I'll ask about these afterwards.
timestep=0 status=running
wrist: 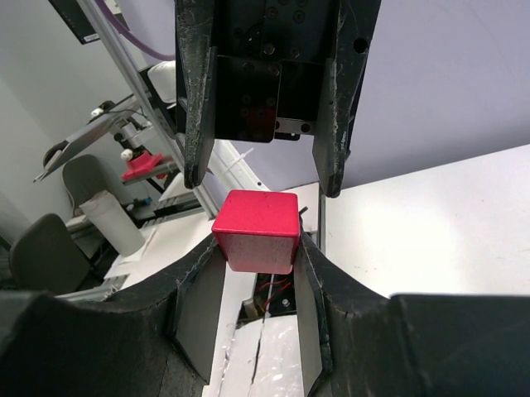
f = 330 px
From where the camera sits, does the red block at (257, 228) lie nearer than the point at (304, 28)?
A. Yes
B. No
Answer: A
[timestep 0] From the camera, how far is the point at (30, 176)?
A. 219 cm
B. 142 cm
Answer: A
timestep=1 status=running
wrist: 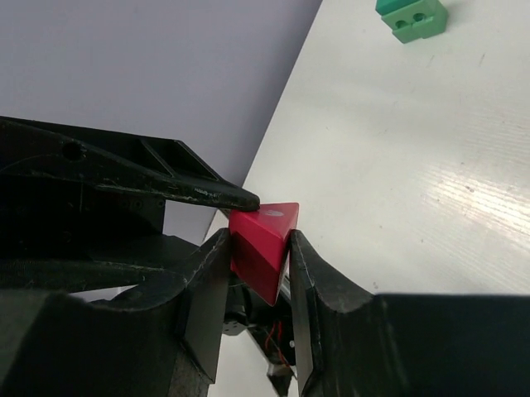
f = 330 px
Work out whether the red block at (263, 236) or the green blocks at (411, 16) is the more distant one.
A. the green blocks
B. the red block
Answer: A
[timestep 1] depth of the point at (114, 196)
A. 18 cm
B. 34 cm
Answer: A
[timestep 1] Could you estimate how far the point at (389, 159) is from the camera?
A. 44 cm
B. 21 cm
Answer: A
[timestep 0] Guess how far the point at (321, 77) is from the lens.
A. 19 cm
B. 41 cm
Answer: A
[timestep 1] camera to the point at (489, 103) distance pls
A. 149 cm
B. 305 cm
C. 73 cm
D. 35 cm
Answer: D
